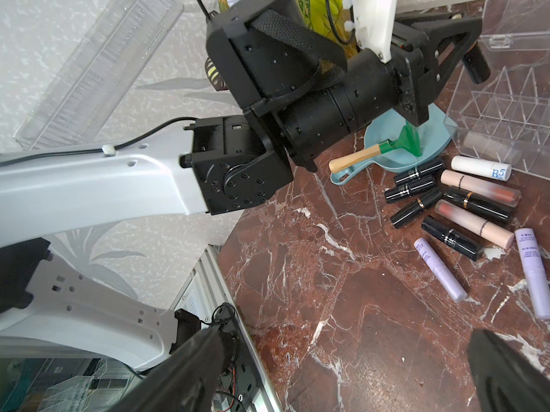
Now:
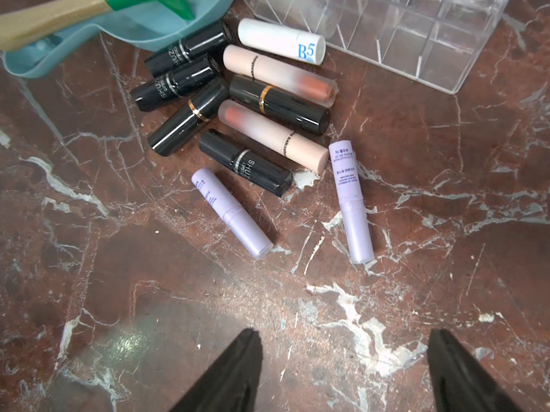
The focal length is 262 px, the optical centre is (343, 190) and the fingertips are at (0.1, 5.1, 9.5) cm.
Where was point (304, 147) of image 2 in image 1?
[495, 230]
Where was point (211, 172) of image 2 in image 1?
[425, 240]
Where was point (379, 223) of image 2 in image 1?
out of view
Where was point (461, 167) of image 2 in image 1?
out of view
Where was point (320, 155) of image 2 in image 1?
[508, 237]
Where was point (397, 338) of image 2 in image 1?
out of view
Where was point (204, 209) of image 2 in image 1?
[416, 264]
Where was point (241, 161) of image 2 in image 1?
[449, 235]
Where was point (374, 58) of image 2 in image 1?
out of view
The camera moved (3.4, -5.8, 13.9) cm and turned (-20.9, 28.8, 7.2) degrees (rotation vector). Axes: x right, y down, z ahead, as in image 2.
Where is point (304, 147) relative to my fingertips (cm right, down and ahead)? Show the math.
Match in image 1: (495, 230)
Lens distortion: small
Without the rotation = (495, 230) rotated by (20.9, -28.8, -7.2) degrees = (347, 123)
Parallax in x = 347 − 304 = 43 px
Pixels from centre = 347 − 343 = 4 px
Depth = (focal length × move right − pixels from centre × move ahead) / parallax = (262 × 3.4 − 4 × 13.9) / 43 = (890.8 − 55.6) / 43 = 835.2 / 43 = 19.4 cm
Right of the camera ≈ -2.9 cm
Down from the camera ≈ -2.9 cm
From the fingertips = (right, down, depth) − fingertips = (-2.9, -2.9, 19.4) − (0.1, 5.1, 9.5) = (-3.0, -8.0, 9.9) cm
Would the fingertips close on that exact spot? no
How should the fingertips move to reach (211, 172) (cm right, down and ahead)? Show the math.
Match in image 1: (425, 240)
Lens distortion: small
Without the rotation = (425, 240) rotated by (20.9, -28.8, -7.2) degrees = (288, 139)
Parallax in x = 288 − 211 = 77 px
Pixels from centre = 288 − 343 = -55 px
Depth = (focal length × move right − pixels from centre × move ahead) / parallax = (262 × 3.4 − (-55) × 13.9) / 77 = (890.8 − (-764.5)) / 77 = 1655.3 / 77 = 21.5 cm
Right of the camera = (x − centre x) × depth / focal length = (211 − 343) × 21.5 / 262 = -10.8 cm
Down from the camera = (y − centre y) × depth / focal length = (172 − 190) × 21.5 / 262 = -1.5 cm
From the fingertips = (right, down, depth) − fingertips = (-10.8, -1.5, 21.5) − (0.1, 5.1, 9.5) = (-10.9, -6.6, 12.0) cm
Would the fingertips close on that exact spot? no
